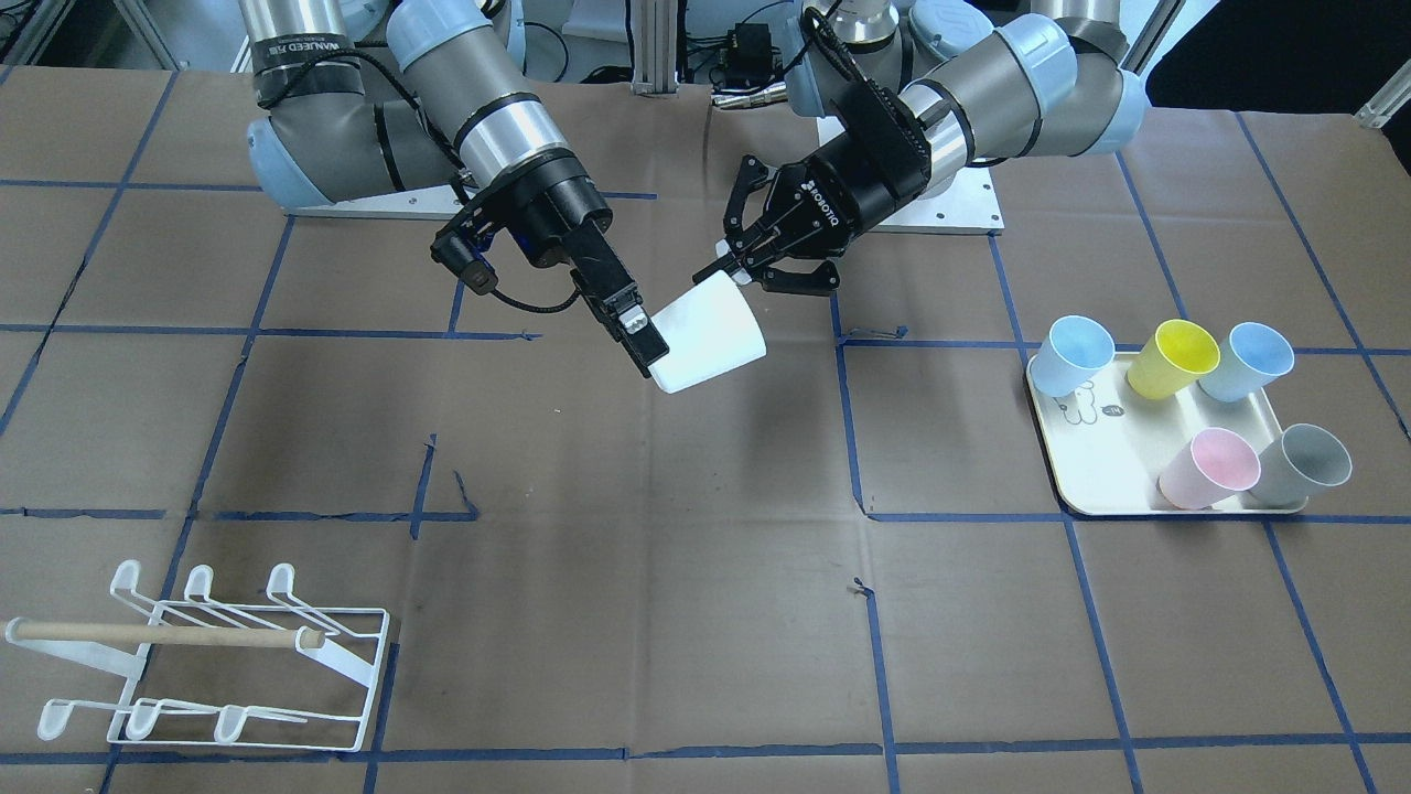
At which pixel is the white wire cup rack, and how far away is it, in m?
(325, 696), 0.746 m
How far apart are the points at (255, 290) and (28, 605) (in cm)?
42.0
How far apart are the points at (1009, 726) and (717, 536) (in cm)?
34.7
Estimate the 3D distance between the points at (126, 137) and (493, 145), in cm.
88.6
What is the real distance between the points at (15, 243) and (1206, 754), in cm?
152.0
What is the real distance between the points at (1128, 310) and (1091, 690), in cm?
51.8
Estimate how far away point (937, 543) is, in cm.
85.7
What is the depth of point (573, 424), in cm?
90.6
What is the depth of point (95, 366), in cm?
91.4
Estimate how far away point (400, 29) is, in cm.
56.5
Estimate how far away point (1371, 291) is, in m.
1.074
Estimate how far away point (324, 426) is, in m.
0.895
